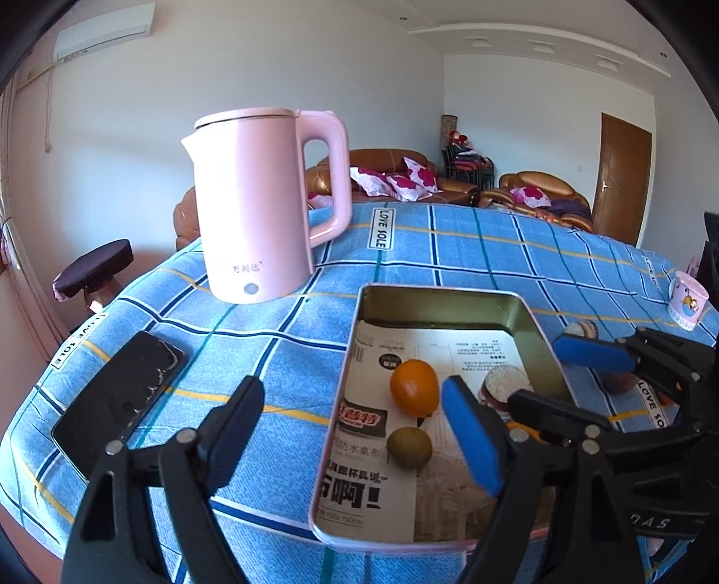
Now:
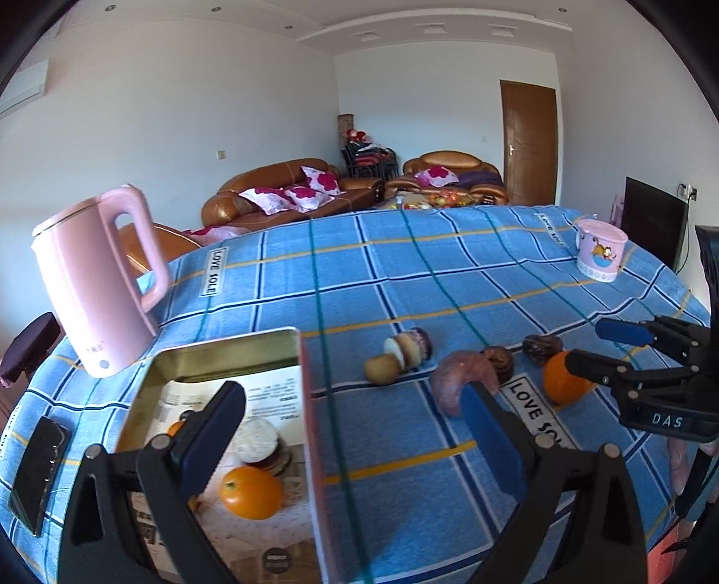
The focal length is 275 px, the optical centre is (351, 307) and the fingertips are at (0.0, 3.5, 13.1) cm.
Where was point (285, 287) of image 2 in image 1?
[460, 261]
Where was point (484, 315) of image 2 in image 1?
[615, 327]
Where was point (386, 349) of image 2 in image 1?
[571, 331]
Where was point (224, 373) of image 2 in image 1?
[424, 324]
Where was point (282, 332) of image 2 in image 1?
[504, 296]
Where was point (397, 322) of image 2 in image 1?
[562, 315]
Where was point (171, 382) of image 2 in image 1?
[362, 321]
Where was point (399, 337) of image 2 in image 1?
[582, 324]
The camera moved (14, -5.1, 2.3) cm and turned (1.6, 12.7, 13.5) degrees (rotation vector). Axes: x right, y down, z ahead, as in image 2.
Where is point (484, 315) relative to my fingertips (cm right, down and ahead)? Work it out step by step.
In image 1: (615, 327)
Lens distortion: too large to triangulate
Depth ≈ 28.7 cm
Right of the camera ≈ 15.1 cm
Down from the camera ≈ 0.9 cm
Offset = (right, down, depth) - fingertips = (15.1, 0.9, 28.7) - (0.0, 3.5, 13.1) = (15.1, -2.6, 15.6) cm
Between the fingers? no
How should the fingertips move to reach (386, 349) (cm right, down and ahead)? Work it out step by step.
In image 1: (571, 331)
Lens distortion: too large to triangulate
Depth ≈ 23.7 cm
Right of the camera = (x - centre x) * depth / focal length = (386 - 351) * 23.7 / 275 = 3.0 cm
Down from the camera = (y - centre y) * depth / focal length = (349 - 307) * 23.7 / 275 = 3.6 cm
Offset = (right, down, depth) - fingertips = (3.0, 3.6, 23.7) - (0.0, 3.5, 13.1) = (3.0, 0.1, 10.6) cm
Between the fingers? no
